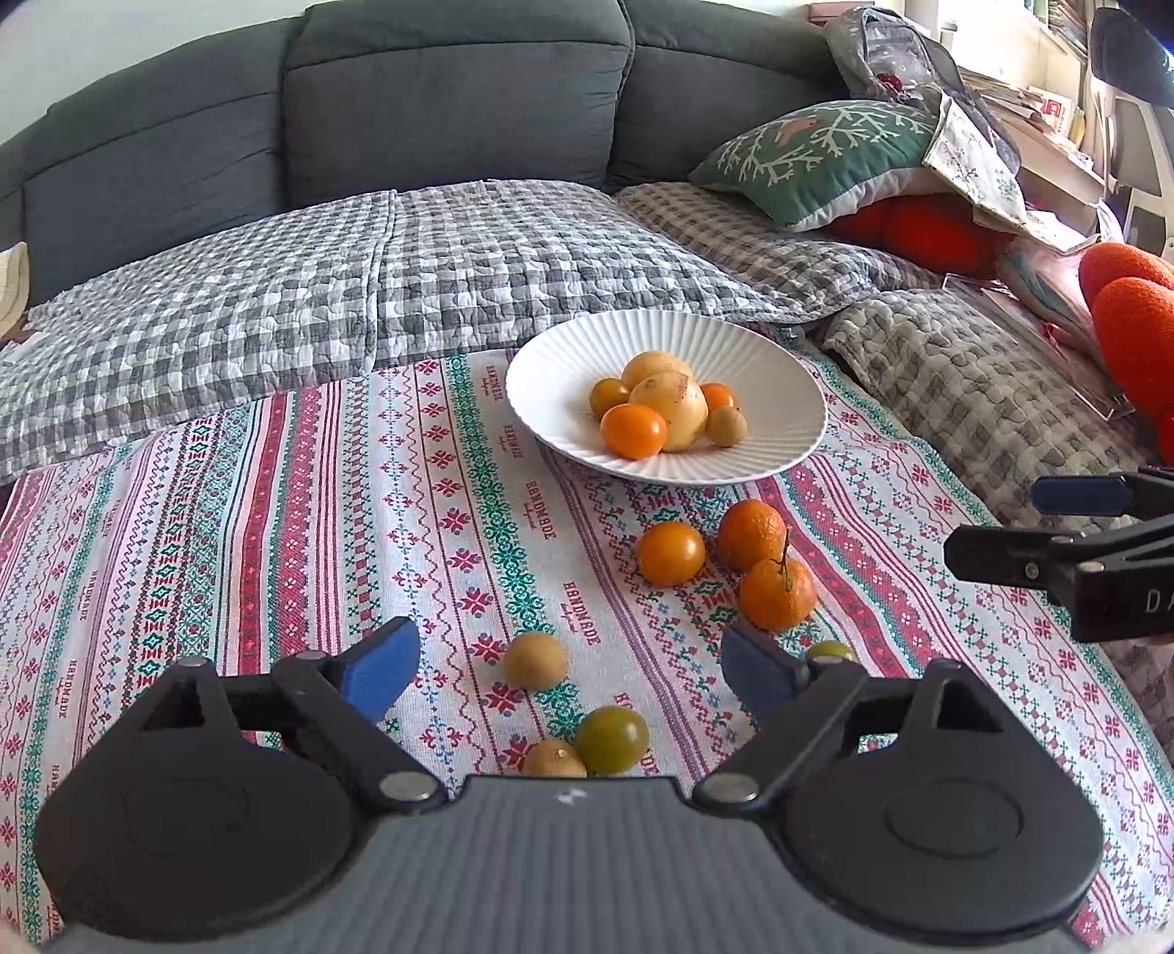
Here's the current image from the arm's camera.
[request] In a nearest-first ordering of the small brown fruit at (727, 425) and the green tomato at (613, 738) by distance from the camera, would placing the green tomato at (613, 738) first be correct or wrong?
[reply] Correct
[request] If the camera were focused on the small brown fruit at (727, 425), would switching to the green tomato at (613, 738) mean focusing farther away?
[reply] No
[request] If the small brown fruit at (727, 425) and the small tan fruit at (534, 661) are sorted by x with reverse=False, which ends up last, the small brown fruit at (727, 425) or the small tan fruit at (534, 661)?
[reply] The small brown fruit
[request] If you number the objects in this photo along a horizontal line so that the small tan fruit at (534, 661) gets a larger number than the small brown fruit at (727, 425), do you start counting from the right or left?
[reply] Right
